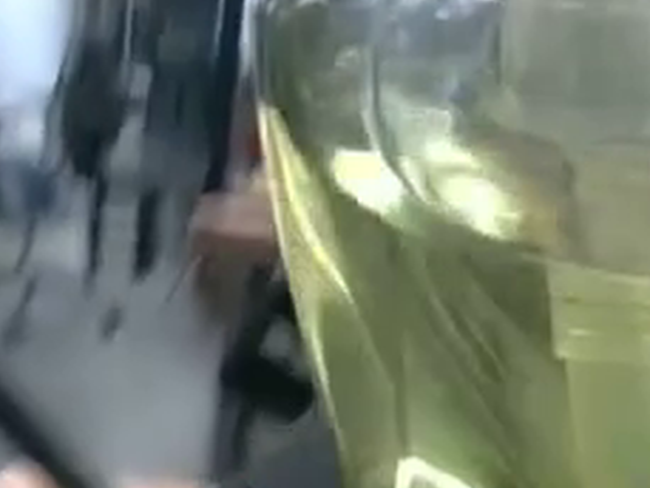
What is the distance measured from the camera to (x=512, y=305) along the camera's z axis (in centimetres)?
7.6

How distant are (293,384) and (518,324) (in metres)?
0.333

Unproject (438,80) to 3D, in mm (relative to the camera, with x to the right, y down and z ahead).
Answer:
(10, -14, 78)

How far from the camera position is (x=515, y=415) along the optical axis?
0.247ft

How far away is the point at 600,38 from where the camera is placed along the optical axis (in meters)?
0.073

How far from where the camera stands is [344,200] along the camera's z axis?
0.260ft

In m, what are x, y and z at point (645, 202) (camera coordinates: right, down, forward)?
(0.026, -0.003, 0.072)

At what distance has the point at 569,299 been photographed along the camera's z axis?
7.4 centimetres

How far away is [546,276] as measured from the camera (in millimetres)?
75

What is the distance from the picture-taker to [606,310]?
0.240 feet

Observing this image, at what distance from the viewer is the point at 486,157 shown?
3.01 inches

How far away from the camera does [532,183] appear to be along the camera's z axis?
7.5 cm

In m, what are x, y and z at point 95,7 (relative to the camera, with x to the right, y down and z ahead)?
(-0.844, -0.892, 3.643)
